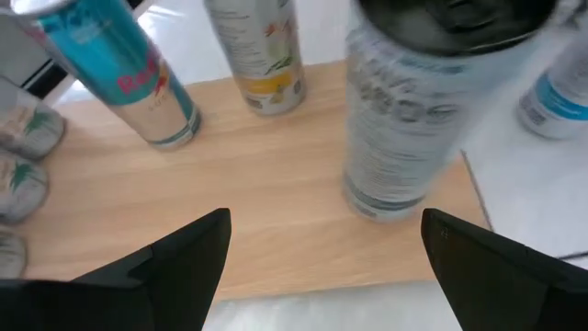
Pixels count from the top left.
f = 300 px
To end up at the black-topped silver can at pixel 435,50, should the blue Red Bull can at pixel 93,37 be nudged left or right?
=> Right
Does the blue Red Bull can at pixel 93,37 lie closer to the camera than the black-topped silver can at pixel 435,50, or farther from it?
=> Farther
